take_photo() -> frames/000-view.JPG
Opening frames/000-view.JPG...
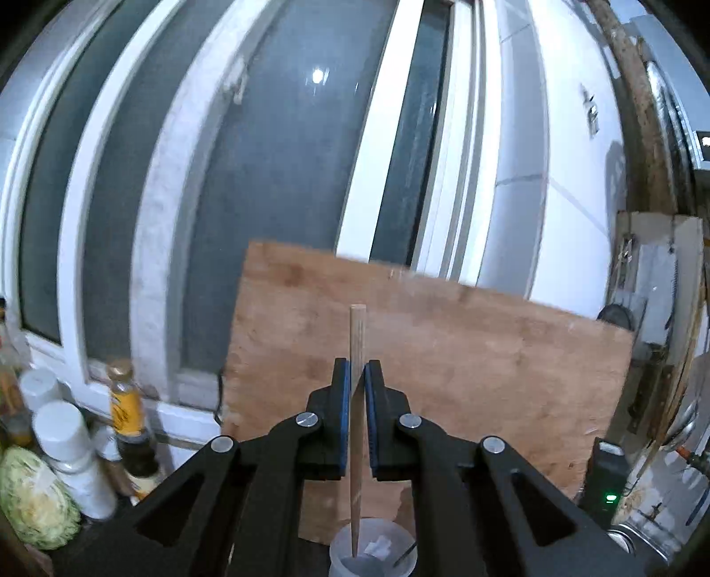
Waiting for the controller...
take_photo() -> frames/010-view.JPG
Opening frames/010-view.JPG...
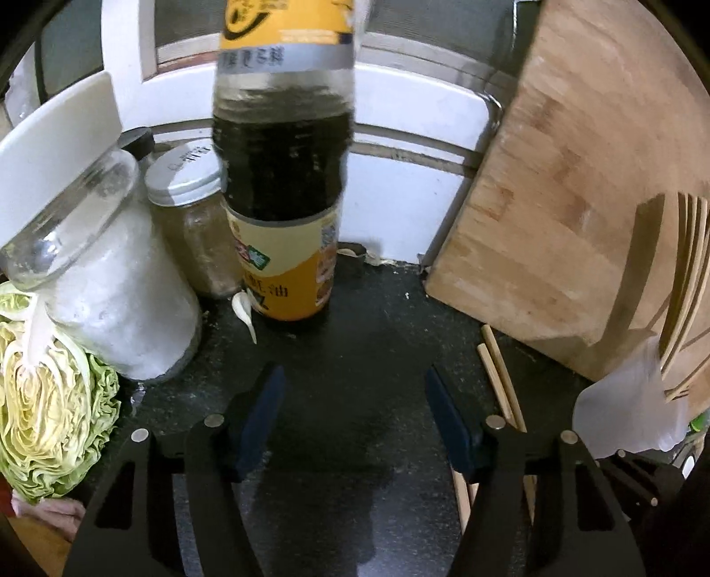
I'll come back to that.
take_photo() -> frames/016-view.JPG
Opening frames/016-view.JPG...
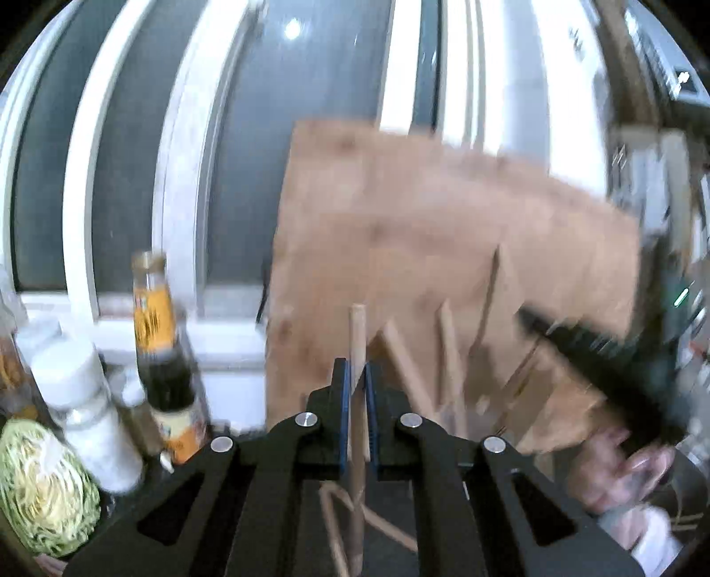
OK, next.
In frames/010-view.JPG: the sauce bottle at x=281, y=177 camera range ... 88 millimeters.
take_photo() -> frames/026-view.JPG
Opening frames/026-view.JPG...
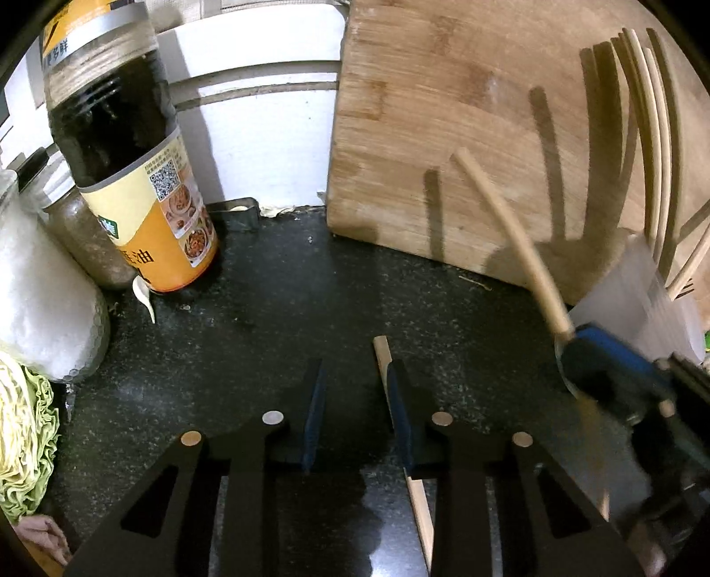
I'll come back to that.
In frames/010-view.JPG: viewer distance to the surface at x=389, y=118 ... 138 millimeters.
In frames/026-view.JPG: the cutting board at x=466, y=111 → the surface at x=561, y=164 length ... 61 millimeters.
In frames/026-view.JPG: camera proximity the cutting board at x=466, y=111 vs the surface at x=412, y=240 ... The cutting board at x=466, y=111.
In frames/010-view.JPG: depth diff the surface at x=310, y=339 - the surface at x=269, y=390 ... 84 millimeters.
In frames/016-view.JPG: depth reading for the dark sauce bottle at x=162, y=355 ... 195 millimeters.
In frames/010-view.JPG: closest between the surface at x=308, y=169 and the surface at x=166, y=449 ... The surface at x=166, y=449.
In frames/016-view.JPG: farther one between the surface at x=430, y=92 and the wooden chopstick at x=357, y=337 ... The surface at x=430, y=92.
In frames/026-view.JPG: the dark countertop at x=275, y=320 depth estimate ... 152 millimeters.
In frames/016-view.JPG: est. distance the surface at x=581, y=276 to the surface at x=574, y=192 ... 108 millimeters.
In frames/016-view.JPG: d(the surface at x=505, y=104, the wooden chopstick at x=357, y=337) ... 432 millimeters.
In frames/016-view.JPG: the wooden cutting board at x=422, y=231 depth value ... 261 millimeters.
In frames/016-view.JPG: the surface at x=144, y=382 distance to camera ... 192 millimeters.
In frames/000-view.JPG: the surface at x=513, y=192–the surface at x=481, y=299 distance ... 175 millimeters.
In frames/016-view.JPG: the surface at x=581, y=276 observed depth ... 259 millimeters.
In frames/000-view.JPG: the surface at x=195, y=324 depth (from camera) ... 346 millimeters.
